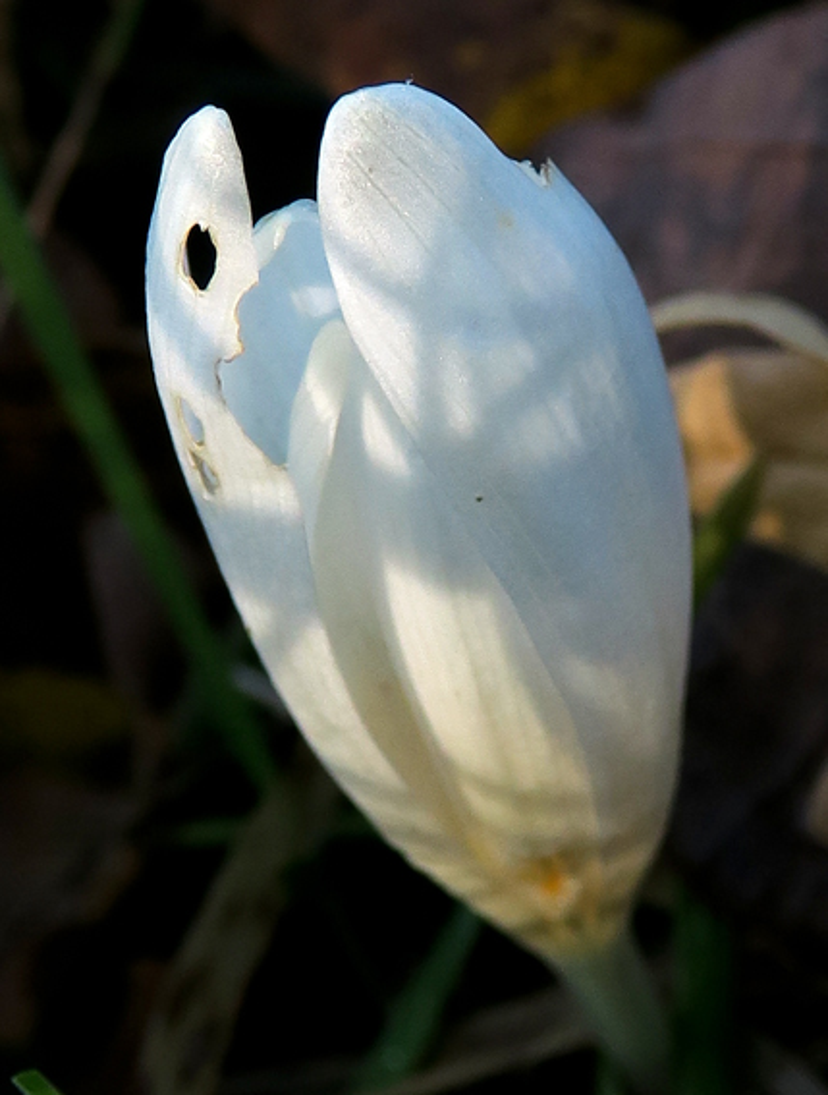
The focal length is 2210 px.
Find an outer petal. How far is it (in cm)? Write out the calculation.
Location: (527, 410)
Edges: (388, 85), (655, 839)
Apparent size = sqrt((655 - 388)^2 + (839 - 85)^2) = 800 px
True size: about 4.3 cm
Depth = focal length * true size / apparent size = 2210 * 4.3 / 800 = 11.9 cm
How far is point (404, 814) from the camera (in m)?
0.136
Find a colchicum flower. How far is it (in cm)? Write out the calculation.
Location: (441, 495)
Edges: (325, 132), (595, 951)
Apparent size = sqrt((595 - 325)^2 + (951 - 132)^2) = 862 px
True size: about 4.8 cm
Depth = focal length * true size / apparent size = 2210 * 4.8 / 862 = 12.3 cm
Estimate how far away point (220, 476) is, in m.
0.125
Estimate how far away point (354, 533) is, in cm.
12.6
